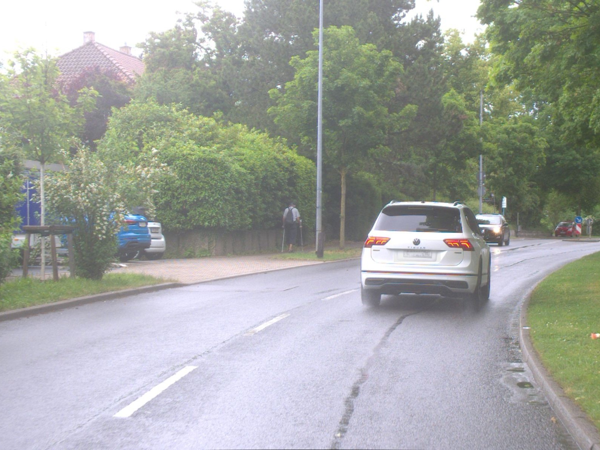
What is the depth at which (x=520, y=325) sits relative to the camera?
17.4m

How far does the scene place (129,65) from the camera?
208ft

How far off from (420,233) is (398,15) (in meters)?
34.2

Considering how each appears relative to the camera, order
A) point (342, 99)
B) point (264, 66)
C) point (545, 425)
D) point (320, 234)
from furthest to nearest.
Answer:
point (264, 66)
point (320, 234)
point (342, 99)
point (545, 425)

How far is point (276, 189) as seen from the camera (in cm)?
4159

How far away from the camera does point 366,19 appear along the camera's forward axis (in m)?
49.4

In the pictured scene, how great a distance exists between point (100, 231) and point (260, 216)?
17.6m

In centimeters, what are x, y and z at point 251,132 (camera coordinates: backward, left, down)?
(-4386, 164, -313)

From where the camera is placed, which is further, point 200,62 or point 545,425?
point 200,62

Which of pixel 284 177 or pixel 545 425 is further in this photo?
pixel 284 177

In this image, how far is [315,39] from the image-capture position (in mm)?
49564

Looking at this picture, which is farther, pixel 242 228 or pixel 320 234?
pixel 320 234

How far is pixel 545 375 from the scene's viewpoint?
1169 centimetres

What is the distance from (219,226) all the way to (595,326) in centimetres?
2265

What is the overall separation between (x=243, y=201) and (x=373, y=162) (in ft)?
35.4

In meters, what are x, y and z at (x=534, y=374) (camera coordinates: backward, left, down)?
(-12.15, -2.22, 1.41)

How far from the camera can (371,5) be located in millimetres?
48929

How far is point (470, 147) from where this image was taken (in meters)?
60.5

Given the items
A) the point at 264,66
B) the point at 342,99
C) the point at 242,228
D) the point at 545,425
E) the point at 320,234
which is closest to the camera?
the point at 545,425

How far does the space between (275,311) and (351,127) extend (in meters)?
24.0

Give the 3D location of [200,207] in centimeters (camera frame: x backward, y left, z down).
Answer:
(-3739, 291, -52)

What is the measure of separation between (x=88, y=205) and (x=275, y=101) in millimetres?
27910

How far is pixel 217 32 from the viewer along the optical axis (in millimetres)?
56794
